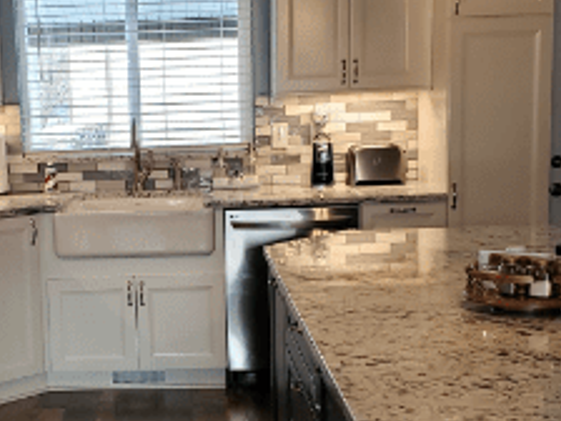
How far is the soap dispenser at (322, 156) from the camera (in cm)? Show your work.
Opposite edges: (323, 118), (323, 186)
True size ≈ 35.7 cm
Size in the image = 186 - 118 = 68 px
Focal length ≈ 1010 px
Depth = focal length × true size / size in the image = 1010 × 35.7 / 68 = 530.2 cm
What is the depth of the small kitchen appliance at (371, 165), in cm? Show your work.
Opposite edges: (346, 165), (404, 165)
True size ≈ 30.1 cm
Size in the image = 404 - 346 = 58 px
Depth = focal length × true size / size in the image = 1010 × 30.1 / 58 = 524.2 cm
